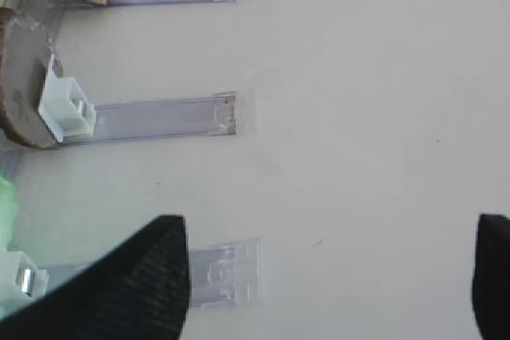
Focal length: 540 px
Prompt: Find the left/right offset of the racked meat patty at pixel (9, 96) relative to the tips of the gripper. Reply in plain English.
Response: I need to move sideways to line up with the racked meat patty at pixel (9, 96), and the move is 18.6 cm left.

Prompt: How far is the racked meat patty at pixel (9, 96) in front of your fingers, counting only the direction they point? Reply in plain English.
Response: The approach-axis offset between the TCP and the racked meat patty at pixel (9, 96) is 19.9 cm.

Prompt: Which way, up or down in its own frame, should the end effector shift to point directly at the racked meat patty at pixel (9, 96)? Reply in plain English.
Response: To aim directly at the racked meat patty at pixel (9, 96), the end effector must shift, in its own frame, down.

